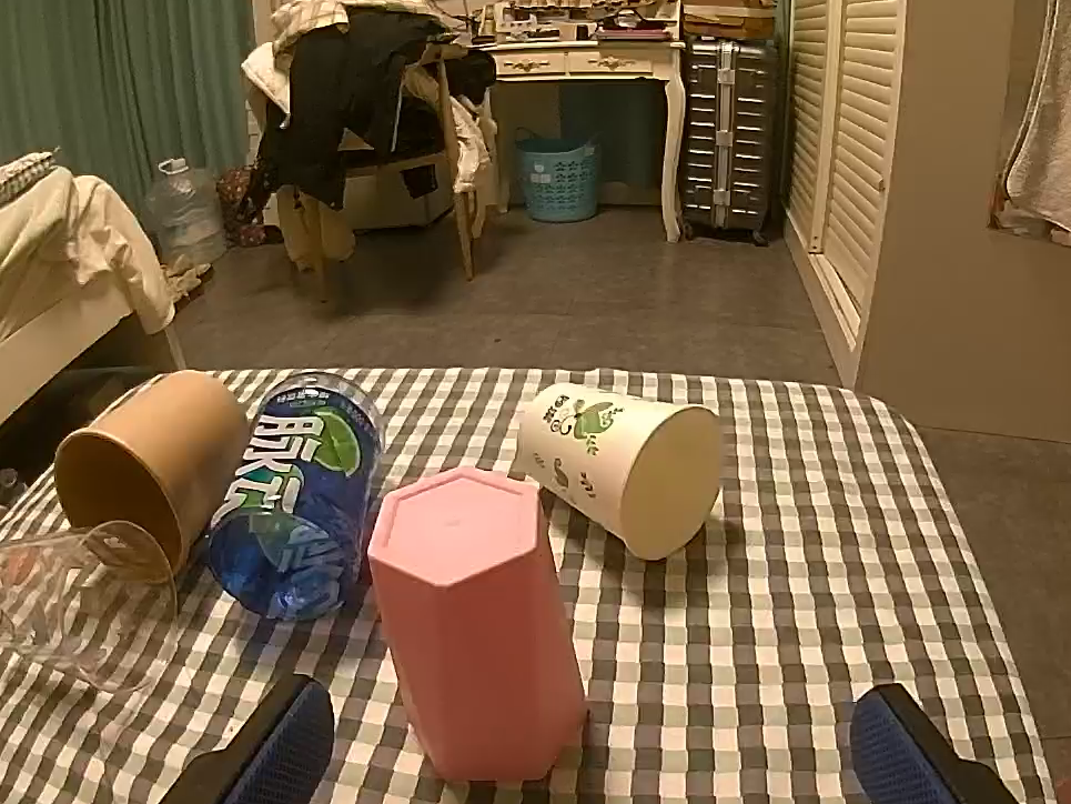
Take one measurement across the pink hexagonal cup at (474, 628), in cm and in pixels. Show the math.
Real span ≈ 5.5 cm
Edge pixels: (389, 647), (565, 608)
Apparent span = √((565 − 389)² + (647 − 608)²) = 180 px
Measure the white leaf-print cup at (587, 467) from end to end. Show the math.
Real span ≈ 10.1 cm
Edge pixels: (514, 455), (720, 491)
Apparent span = √((720 − 514)² + (491 − 455)²) = 209 px
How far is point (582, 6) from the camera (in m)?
1.97
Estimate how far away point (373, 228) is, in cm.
239.5
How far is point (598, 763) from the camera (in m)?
0.23
